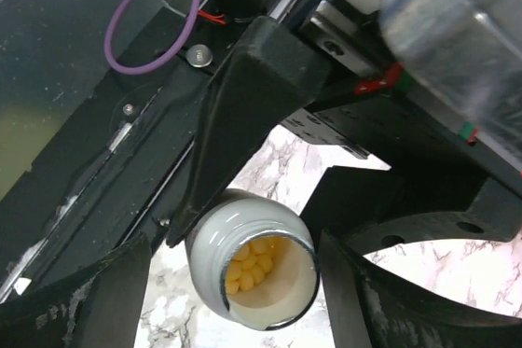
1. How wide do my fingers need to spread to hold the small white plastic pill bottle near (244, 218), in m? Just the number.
0.053
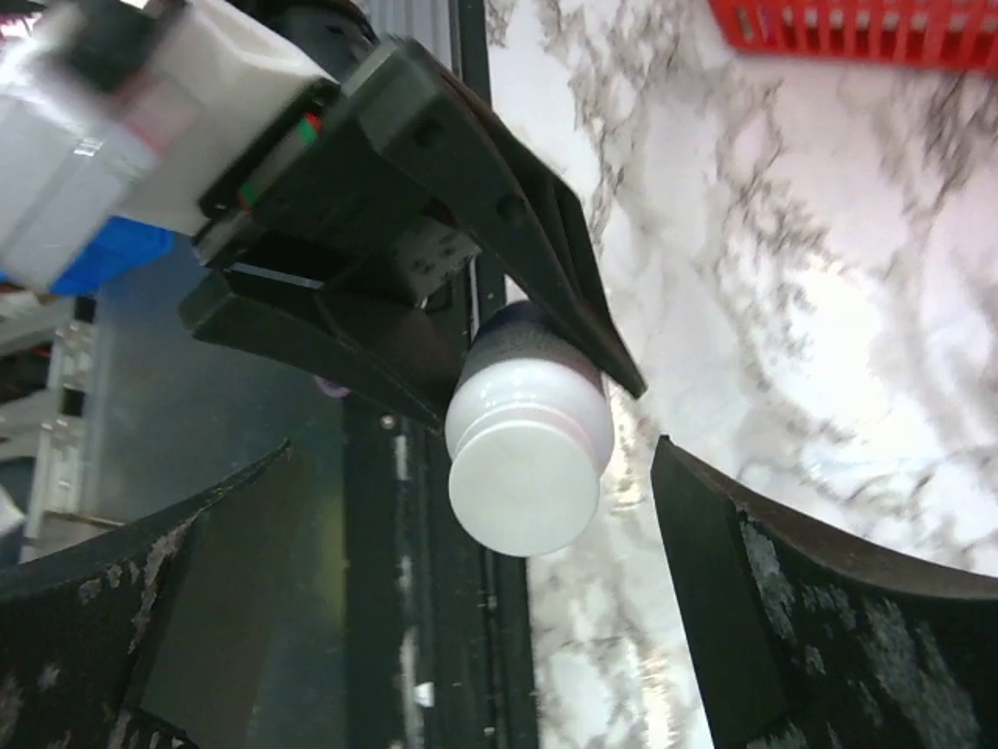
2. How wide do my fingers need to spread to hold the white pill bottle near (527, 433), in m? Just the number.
0.048
